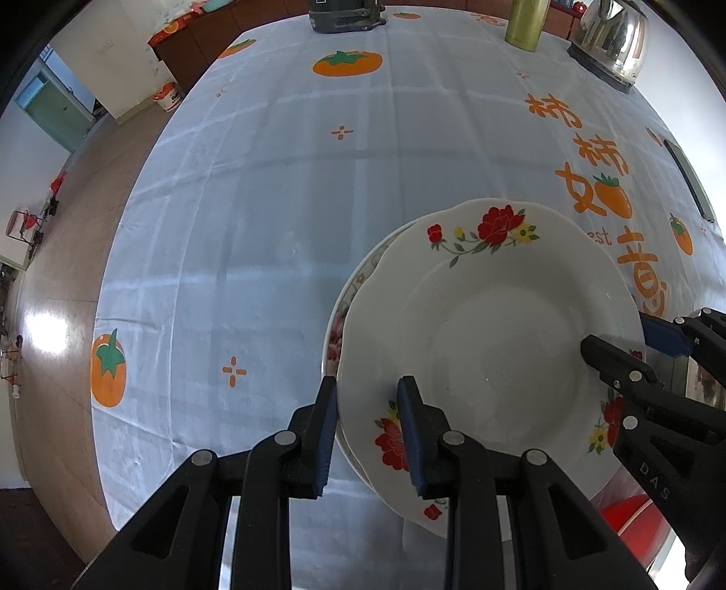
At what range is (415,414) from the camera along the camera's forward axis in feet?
0.299

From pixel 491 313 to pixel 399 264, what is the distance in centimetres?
6.1

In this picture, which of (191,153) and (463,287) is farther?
(191,153)

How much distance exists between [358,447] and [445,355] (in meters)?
0.065

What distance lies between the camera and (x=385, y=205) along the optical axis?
19.2 centimetres

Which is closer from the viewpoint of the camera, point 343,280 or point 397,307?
point 397,307

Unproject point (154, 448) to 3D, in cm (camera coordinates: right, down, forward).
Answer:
(-18.4, 11.9, 16.9)

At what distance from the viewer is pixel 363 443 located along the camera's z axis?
0.361ft

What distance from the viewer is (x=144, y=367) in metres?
0.186

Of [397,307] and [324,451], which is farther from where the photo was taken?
[397,307]

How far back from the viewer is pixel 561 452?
0.375 ft

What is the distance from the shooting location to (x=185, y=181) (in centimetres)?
22.6

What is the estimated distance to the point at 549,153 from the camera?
0.192 meters

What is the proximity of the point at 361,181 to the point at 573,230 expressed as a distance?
0.505 ft

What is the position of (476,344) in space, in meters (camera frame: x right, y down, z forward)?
(0.060, 0.017, 0.142)

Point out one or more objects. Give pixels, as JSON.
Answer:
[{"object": "dark appliance", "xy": [344, 16]}]

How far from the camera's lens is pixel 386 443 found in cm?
11.4

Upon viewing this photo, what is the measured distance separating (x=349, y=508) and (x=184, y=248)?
24.4 centimetres
